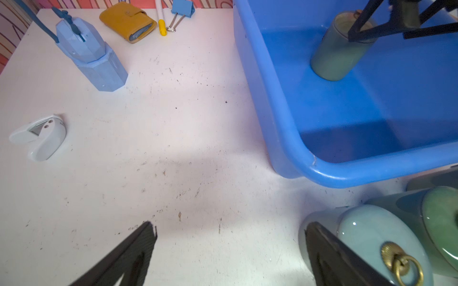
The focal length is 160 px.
Estimate the left/right move needed to align the gripper with the blue basket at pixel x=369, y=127.
[A] right by 26 centimeters [B] left by 26 centimeters
Answer: A
how far forward along the gripper's axis is the blue basket relative to the finger tips
[A] 21 centimeters [B] 14 centimeters
Answer: A
